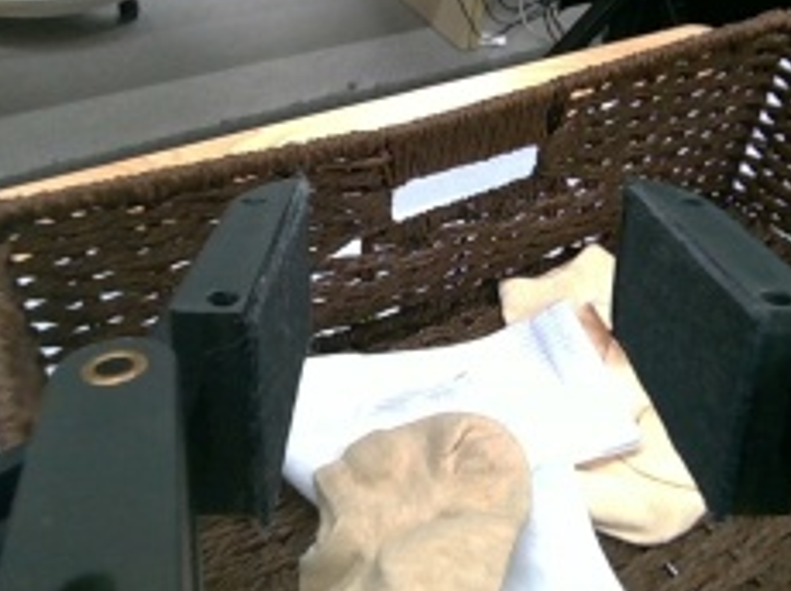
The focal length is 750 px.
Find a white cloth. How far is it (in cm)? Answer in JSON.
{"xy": [524, 376], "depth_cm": 31.7}
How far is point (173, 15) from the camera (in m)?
1.952
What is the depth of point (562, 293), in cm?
35.9
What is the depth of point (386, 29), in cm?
193.3
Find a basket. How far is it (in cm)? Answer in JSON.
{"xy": [761, 115], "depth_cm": 39.5}
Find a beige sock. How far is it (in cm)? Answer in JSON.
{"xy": [424, 489], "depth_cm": 24.7}
